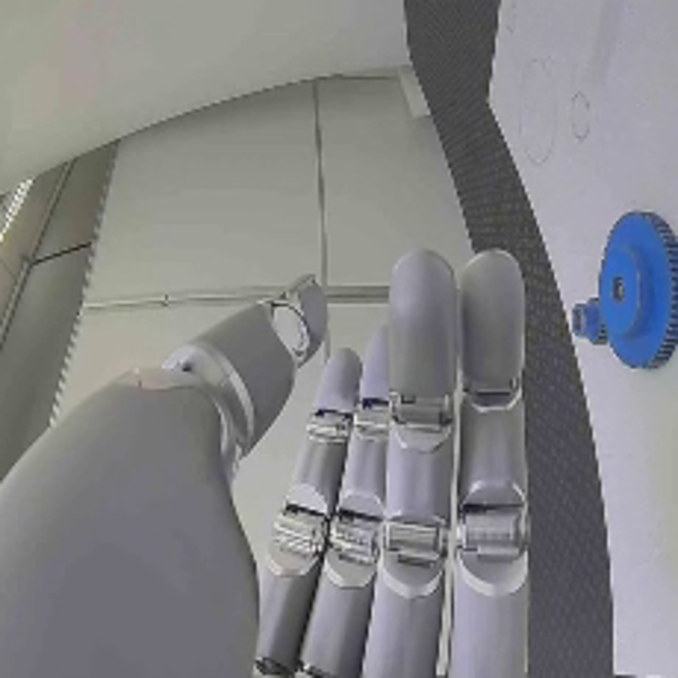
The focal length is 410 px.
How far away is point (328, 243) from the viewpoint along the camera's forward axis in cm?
130.6

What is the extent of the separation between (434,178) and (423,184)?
2.00 inches

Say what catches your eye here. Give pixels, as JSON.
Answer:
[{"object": "gear", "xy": [638, 275]}]

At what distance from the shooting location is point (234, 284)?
1256 mm

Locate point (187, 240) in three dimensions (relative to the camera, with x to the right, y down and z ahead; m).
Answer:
(-0.518, -0.294, 1.349)

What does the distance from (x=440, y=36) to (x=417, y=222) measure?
2.761 feet

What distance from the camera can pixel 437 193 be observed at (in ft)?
4.53

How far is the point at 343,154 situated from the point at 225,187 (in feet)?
1.45

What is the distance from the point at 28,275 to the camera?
1.58 m

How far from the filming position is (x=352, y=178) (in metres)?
1.42

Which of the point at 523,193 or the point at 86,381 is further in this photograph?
the point at 86,381

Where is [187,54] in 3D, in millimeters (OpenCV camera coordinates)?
(-407, -716, 1087)

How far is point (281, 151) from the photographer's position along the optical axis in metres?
1.50

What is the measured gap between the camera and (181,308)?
1232 mm

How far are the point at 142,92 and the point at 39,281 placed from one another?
979 mm

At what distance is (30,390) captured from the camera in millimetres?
1296

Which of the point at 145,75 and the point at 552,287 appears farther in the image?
the point at 145,75

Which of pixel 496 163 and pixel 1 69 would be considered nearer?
pixel 496 163
